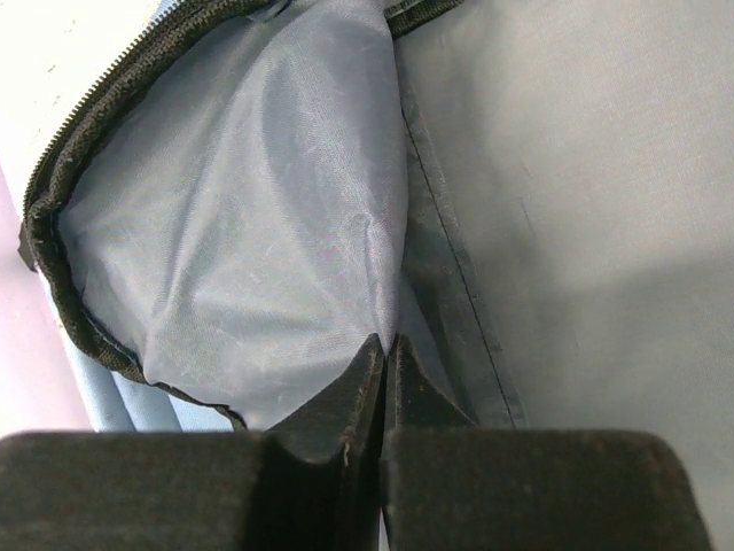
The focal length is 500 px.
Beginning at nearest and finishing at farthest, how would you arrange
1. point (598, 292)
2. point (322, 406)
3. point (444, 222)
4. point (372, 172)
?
point (322, 406), point (372, 172), point (598, 292), point (444, 222)

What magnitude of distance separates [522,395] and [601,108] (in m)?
0.113

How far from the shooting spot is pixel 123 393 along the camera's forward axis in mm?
262

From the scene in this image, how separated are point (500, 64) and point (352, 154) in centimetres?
7.4

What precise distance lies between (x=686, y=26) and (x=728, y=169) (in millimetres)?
47

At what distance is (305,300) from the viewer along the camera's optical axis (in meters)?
0.166

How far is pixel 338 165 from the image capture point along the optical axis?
15.8cm

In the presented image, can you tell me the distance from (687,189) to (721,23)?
51 mm

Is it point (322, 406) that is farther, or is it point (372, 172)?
point (372, 172)

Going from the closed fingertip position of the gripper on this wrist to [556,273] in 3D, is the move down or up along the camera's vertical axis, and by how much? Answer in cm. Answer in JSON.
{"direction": "up", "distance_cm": 2.1}

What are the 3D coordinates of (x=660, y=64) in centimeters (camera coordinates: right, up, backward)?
(9.6, 6.9, -15.5)

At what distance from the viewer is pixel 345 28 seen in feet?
0.544

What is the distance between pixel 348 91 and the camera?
16.0cm

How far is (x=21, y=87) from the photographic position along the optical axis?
0.424 metres

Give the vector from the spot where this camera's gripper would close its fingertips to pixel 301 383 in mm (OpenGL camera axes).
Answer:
(-29, -16, -22)

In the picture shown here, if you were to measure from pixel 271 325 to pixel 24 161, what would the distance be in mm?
382

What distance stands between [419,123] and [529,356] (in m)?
0.105

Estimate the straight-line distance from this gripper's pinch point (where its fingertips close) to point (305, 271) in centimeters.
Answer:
3.8

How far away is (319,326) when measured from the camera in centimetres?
16.3

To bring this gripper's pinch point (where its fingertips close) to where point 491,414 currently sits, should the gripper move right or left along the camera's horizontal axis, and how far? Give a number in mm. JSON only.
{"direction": "right", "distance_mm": 46}

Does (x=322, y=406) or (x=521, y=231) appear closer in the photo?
(x=322, y=406)

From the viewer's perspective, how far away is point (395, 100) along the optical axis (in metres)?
0.166

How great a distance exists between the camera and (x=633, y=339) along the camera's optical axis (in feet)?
0.563

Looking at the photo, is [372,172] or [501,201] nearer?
[372,172]

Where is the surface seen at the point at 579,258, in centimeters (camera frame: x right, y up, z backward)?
(7.9, 0.6, -17.8)

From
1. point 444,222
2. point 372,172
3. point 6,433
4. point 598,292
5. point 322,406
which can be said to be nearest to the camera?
point 322,406

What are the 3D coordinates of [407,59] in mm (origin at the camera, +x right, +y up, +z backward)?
(17, 88, -203)
